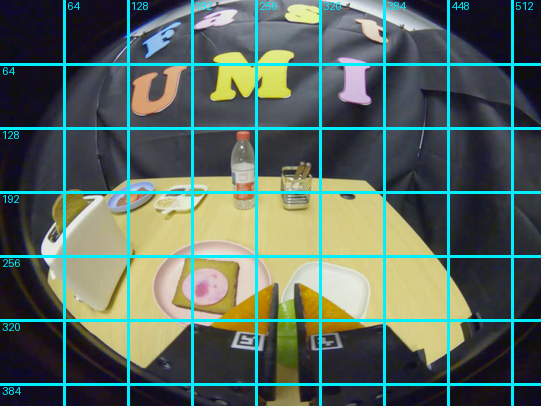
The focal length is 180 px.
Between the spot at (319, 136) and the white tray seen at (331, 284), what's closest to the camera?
the white tray seen at (331, 284)
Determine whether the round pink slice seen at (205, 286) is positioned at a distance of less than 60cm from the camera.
yes
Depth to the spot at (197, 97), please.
around 62.7cm
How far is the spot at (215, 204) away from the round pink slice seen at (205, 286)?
around 32.3cm
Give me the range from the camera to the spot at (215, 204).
around 52.9cm
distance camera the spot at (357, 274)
around 27.9cm
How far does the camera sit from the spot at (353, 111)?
around 67.6cm
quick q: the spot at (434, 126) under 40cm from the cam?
no
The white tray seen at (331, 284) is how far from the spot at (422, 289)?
around 20.2cm
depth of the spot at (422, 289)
around 22.1cm
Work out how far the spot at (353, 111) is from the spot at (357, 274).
around 78.4cm
